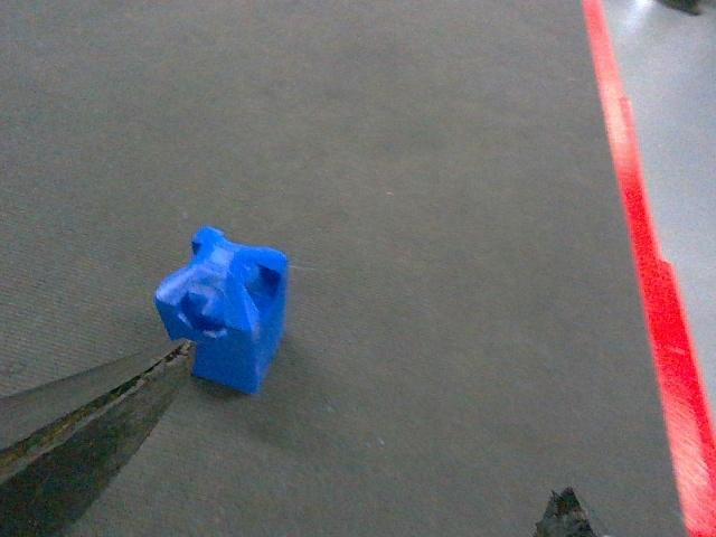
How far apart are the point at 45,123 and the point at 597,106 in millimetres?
567

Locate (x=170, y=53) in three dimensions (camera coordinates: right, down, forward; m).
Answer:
(-0.236, -0.270, 0.528)

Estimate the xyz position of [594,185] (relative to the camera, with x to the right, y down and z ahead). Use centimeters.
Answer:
(20.5, -8.4, 40.1)

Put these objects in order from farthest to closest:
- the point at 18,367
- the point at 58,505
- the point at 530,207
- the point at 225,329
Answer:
1. the point at 530,207
2. the point at 18,367
3. the point at 225,329
4. the point at 58,505

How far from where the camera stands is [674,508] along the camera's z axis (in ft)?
0.753

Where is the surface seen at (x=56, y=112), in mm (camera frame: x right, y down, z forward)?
(-315, -168, 445)

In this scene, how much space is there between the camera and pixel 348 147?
1.396 feet

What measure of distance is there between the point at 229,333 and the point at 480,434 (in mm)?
157

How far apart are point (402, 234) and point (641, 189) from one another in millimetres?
218

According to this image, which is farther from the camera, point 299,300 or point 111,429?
point 299,300

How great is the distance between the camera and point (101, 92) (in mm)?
472

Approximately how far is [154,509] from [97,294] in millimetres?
157

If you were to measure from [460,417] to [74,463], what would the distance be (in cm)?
22.6

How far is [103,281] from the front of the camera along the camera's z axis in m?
0.318

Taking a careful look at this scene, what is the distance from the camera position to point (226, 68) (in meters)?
0.511

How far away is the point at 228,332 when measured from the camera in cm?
19.5

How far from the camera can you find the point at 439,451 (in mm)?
253

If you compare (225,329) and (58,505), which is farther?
(225,329)

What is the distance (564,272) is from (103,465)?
333mm

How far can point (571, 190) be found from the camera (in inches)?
15.91

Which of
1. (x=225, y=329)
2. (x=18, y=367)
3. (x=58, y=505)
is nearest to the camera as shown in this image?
(x=58, y=505)

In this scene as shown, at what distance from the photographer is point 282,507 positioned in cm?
23.3
